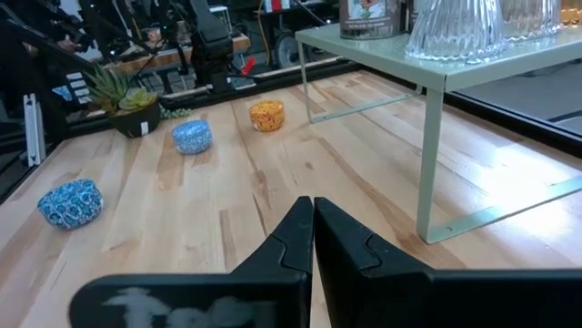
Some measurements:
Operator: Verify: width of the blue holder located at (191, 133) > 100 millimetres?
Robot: Nope.
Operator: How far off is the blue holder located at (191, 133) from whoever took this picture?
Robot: 46.9 centimetres.
